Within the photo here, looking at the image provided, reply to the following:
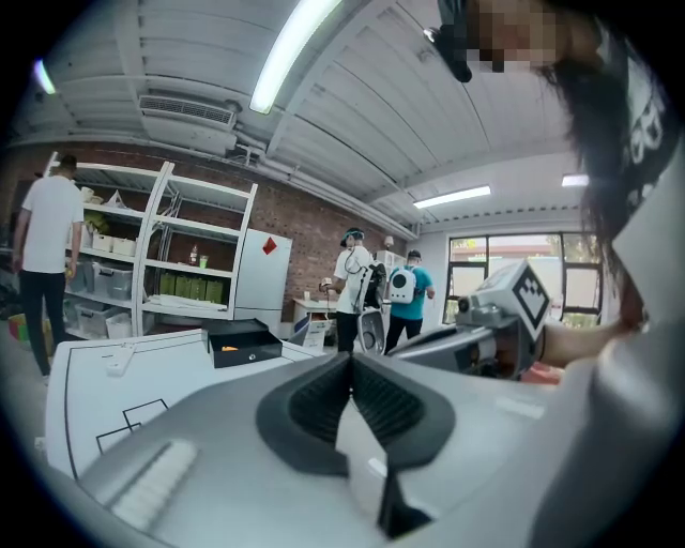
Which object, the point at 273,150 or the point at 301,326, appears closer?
the point at 301,326

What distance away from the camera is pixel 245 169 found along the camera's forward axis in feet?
6.402

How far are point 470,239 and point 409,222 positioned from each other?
161.3 centimetres

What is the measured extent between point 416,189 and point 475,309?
312.0 centimetres

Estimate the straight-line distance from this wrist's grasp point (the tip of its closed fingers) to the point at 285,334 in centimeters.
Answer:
268.2

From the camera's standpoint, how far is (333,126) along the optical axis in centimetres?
155.7

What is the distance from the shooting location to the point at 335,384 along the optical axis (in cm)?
8.5

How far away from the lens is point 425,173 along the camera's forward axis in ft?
6.858

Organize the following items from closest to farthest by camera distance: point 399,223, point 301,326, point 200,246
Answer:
point 301,326
point 200,246
point 399,223

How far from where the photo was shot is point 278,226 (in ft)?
7.658

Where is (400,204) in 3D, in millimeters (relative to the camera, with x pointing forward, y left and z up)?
(3219, -1192, 1466)

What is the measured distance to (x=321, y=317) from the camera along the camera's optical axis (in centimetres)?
223.6

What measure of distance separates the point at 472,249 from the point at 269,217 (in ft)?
14.441

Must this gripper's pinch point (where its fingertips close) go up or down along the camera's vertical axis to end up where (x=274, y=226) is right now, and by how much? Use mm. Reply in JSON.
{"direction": "up", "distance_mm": 766}

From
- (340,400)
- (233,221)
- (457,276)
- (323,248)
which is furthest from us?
(457,276)

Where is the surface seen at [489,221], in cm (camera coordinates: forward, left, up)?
(280.3, -322.1, 116.4)

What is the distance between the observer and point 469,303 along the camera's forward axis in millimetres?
166

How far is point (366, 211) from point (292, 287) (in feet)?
6.379

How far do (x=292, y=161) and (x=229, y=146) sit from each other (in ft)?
3.247

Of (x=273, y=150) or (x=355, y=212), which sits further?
(x=355, y=212)

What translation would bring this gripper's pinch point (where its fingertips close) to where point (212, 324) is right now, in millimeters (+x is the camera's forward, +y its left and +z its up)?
(393, 519, -146)

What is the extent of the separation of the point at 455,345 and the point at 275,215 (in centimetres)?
264.5

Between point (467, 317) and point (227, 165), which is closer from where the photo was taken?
point (467, 317)

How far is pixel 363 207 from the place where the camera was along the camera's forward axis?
2811mm

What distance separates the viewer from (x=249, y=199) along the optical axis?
1.493 meters

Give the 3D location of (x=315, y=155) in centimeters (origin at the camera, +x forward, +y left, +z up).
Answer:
(209.0, 45.1, 176.3)

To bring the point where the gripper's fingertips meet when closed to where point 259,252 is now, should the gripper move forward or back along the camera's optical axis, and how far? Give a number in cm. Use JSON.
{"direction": "forward", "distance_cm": 151.8}
